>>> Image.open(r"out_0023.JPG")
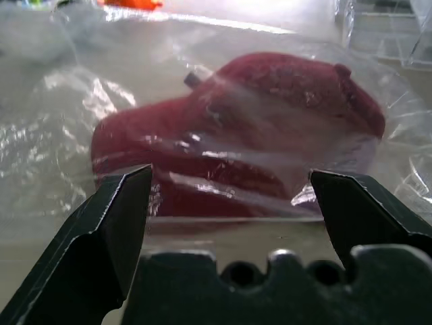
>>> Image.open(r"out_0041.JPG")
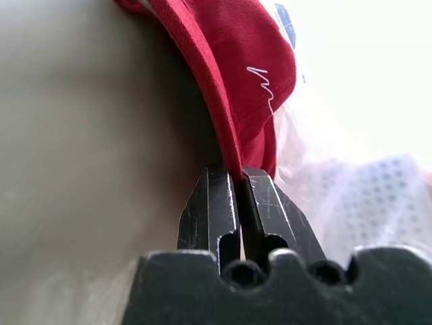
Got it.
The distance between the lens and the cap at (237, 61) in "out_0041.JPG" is 12.4 centimeters.
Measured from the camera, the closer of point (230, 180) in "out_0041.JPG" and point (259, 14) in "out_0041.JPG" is point (230, 180) in "out_0041.JPG".
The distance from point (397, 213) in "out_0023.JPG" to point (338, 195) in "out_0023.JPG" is 2.0 centimeters.
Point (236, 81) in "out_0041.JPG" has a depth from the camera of 12.5 centimeters.
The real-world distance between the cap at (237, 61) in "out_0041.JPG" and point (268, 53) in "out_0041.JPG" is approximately 1.8 centimeters.
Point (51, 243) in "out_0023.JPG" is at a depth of 5.7 centimeters.
